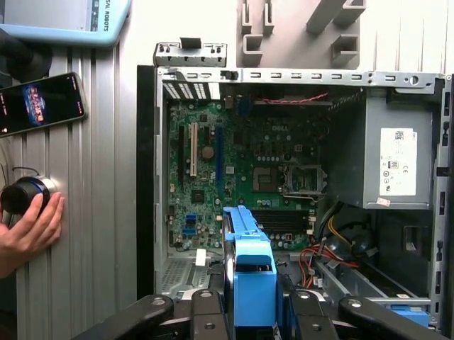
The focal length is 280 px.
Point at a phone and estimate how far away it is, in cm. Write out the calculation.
Location: (43, 103)
Edges: (34, 81), (45, 127)
Apparent span = √((45 − 34)² + (127 − 81)²) = 47 px
True span ≈ 7.6 cm
Distance from the camera = focal length × true span / apparent span = 280 × 7.6 / 47 = 45.3 cm
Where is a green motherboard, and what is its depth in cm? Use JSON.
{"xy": [254, 161], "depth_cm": 45.7}
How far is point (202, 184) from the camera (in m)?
0.458
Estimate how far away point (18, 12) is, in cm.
43.5
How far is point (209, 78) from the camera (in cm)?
30.0
